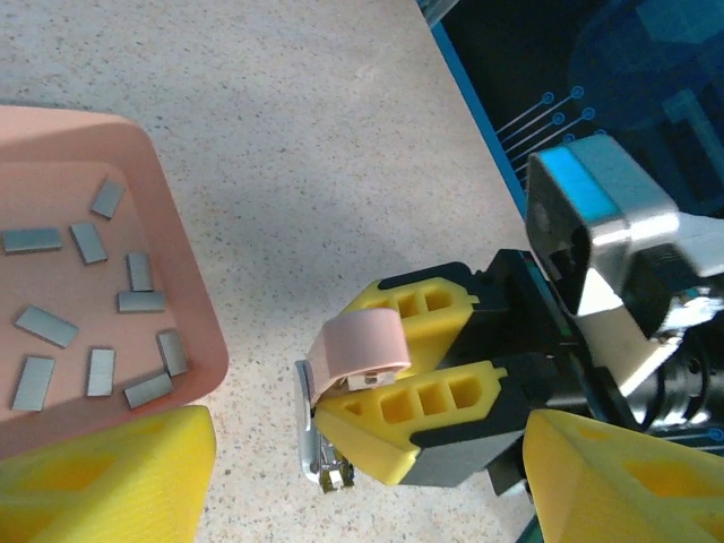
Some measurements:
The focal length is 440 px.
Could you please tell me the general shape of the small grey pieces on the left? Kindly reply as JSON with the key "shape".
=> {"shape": "rectangular"}
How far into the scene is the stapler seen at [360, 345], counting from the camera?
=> Approx. 0.130m.
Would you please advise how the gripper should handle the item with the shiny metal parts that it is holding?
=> Please grip it firmly but gently by its body, keeping clear of any moving metal parts.
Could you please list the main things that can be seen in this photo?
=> There is a pink tray with small grey rectangular pieces, a robot gripper with yellow fingers holding a pink and metal item, and a speckled tabletop.
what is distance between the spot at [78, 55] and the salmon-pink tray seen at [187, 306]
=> Approx. 0.203m.
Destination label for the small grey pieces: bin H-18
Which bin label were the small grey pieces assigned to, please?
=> Bin H-18.
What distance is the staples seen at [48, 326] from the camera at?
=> Approx. 0.237m.
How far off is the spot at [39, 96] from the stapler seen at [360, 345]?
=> Approx. 0.294m.
